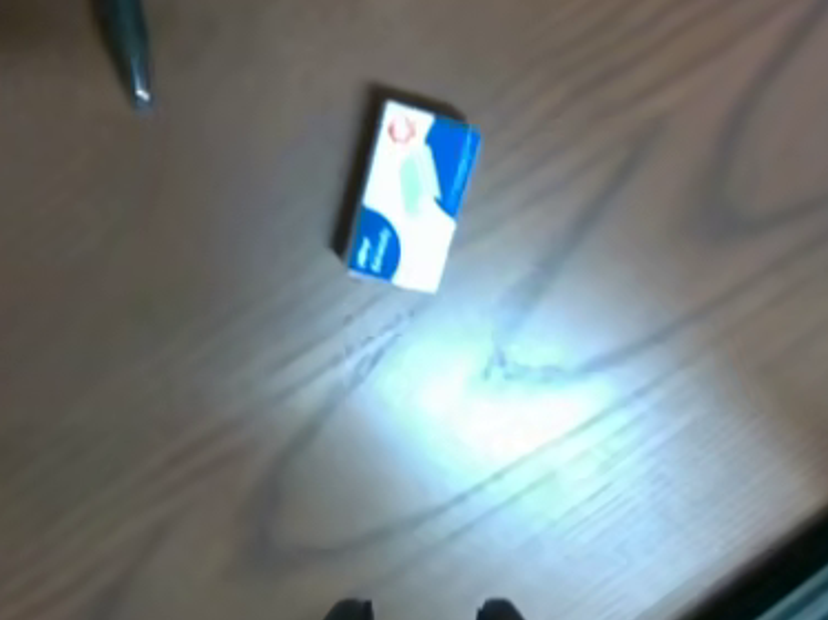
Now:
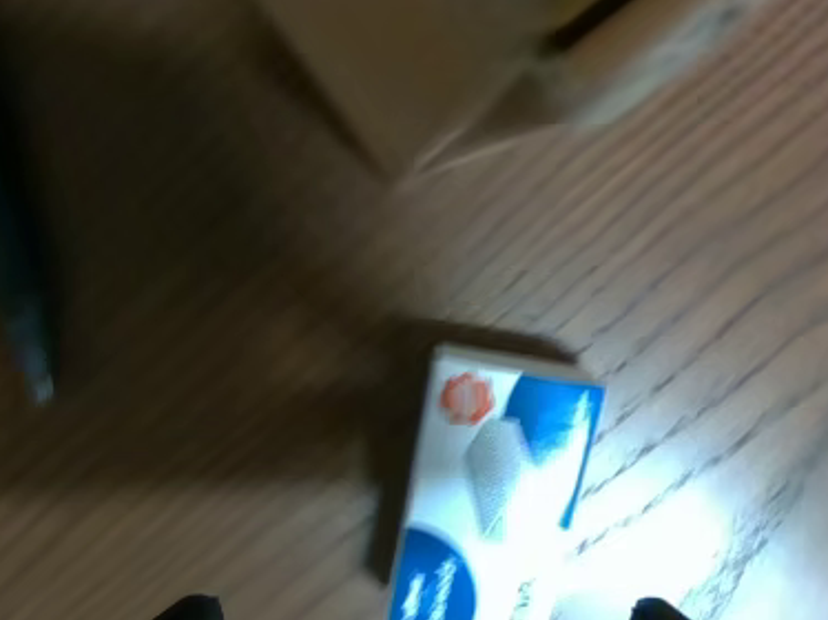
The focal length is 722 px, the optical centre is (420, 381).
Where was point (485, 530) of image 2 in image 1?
[409, 212]
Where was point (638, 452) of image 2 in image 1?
[498, 188]
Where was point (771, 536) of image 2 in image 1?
[574, 249]
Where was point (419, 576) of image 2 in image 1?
[367, 237]
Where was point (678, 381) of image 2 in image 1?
[523, 146]
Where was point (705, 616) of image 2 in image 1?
[531, 296]
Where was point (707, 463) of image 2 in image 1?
[538, 199]
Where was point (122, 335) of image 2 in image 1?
[190, 76]
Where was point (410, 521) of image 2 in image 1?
[363, 203]
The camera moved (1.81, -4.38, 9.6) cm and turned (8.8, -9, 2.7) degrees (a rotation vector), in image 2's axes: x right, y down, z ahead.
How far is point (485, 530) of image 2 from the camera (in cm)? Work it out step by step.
Same point in image 1: (409, 212)
Lens distortion: small
Without the rotation = (409, 212) rotated by (-8.8, 9, -2.7) degrees = (517, 323)
Shift in y = 323 - 530 = -207 px
Pixels from centre = 323 - 381 = -58 px
Depth = (focal length * move down - pixels from centre * move ahead) / shift = (722 * (-4.38) - (-58) * 9.6) / (-207) = (-3162.36 - (-556.8)) / (-207) = -2605.56 / (-207) = 12.6 cm
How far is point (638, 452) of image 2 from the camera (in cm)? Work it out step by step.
Same point in image 1: (498, 188)
Lens distortion: small
Without the rotation = (498, 188) rotated by (-8.8, 9, -2.7) degrees = (605, 293)
Shift in y = 293 - 452 = -159 px
Pixels from centre = 293 - 381 = -88 px
Depth = (focal length * move down - pixels from centre * move ahead) / shift = (722 * (-4.38) - (-88) * 9.6) / (-159) = (-3162.36 - (-844.8)) / (-159) = -2317.56 / (-159) = 14.6 cm
